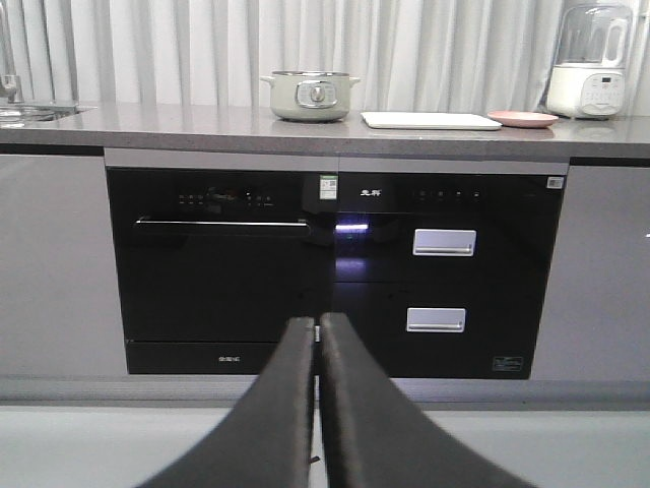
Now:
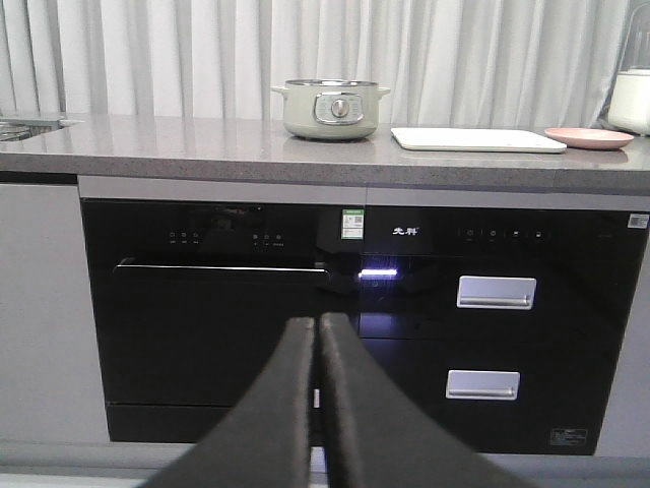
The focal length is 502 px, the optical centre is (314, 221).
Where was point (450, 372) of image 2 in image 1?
[409, 310]
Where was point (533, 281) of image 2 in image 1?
[474, 232]
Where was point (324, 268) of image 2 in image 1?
[306, 223]
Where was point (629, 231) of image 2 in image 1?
[548, 191]
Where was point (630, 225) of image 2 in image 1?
[548, 186]
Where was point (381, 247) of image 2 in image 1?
[352, 206]
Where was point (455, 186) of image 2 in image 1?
[409, 155]
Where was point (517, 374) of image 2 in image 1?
[464, 310]
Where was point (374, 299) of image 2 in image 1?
[347, 249]
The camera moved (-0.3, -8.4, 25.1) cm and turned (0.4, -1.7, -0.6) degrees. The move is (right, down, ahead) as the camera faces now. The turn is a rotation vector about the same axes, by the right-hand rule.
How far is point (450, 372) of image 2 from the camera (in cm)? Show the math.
In image 1: (409, 310)
Lens distortion: small
Without the rotation = (409, 310) rotated by (-0.4, 1.7, 0.6) degrees = (424, 315)
Disparity in y = 315 - 372 = -57 px
Pixels from centre = 315 - 221 = 94 px
Depth = (focal length × move down - pixels from centre × move ahead) / disparity = (502 × (-8.4) - 94 × 25.1) / (-57) = (-4216.8 - 2359.4) / (-57) = -6576.2 / (-57) = 115.4 cm
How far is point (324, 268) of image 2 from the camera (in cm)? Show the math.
In image 1: (306, 223)
Lens distortion: small
Without the rotation = (306, 223) rotated by (-0.4, 1.7, 0.6) degrees = (321, 226)
Disparity in y = 226 - 268 = -42 px
Pixels from centre = 226 - 221 = 5 px
Depth = (focal length × move down - pixels from centre × move ahead) / disparity = (502 × (-8.4) - 5 × 25.1) / (-42) = (-4216.8 - 125.5) / (-42) = -4342.3 / (-42) = 103.4 cm
